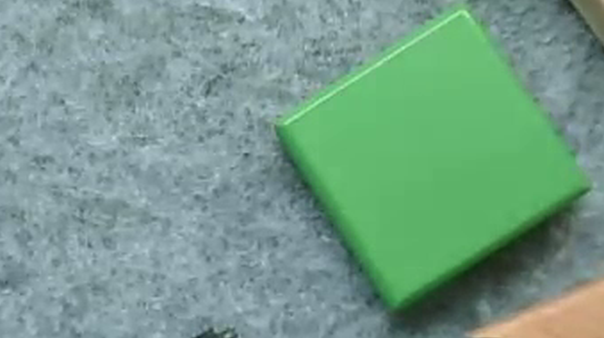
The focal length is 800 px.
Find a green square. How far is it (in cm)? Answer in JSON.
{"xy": [430, 157], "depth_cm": 12.2}
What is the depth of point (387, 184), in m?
0.122
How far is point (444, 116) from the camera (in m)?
0.123
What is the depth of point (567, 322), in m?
0.118
